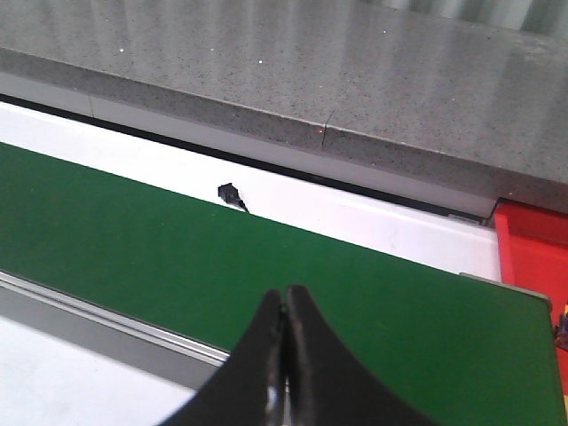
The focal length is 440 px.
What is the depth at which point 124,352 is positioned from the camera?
366 mm

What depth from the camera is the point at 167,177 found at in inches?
23.20

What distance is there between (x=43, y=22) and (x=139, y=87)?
28.2cm

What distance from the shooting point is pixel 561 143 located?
55.4cm

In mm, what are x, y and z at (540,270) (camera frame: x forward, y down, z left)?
(508, 78, -298)

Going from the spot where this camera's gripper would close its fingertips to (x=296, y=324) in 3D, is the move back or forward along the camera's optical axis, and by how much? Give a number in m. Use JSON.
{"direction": "back", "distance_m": 0.025}

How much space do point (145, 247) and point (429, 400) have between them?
0.258 metres

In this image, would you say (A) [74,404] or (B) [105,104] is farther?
(B) [105,104]

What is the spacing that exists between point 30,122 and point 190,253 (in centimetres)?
44.1

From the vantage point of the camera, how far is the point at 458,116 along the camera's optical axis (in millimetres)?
590

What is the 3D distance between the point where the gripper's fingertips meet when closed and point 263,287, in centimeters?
25.3

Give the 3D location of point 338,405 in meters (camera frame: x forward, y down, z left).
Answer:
(0.064, 0.029, -0.008)

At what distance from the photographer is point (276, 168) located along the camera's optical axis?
0.620 m

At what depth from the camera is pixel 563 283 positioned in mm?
495

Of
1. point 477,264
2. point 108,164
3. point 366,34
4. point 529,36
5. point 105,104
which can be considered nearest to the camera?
point 477,264

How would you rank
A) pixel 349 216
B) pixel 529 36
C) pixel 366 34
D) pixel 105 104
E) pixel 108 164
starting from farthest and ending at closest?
pixel 529 36, pixel 366 34, pixel 105 104, pixel 108 164, pixel 349 216

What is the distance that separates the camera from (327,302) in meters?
0.359

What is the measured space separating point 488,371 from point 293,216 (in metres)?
0.283

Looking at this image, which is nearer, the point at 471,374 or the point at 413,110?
the point at 471,374

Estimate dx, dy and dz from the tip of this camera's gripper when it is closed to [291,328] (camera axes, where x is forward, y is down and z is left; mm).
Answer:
(-26, -6, 1)

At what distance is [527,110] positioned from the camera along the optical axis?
24.62 inches

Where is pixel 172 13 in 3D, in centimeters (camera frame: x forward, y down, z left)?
(81.9, -35.1, 20.2)

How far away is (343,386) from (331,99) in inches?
21.93

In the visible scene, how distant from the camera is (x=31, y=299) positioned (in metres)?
0.361

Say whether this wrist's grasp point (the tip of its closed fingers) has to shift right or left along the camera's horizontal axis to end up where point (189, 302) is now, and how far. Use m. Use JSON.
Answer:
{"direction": "left", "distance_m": 0.076}

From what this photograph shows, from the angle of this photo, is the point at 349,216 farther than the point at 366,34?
No

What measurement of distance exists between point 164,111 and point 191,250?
28.9cm
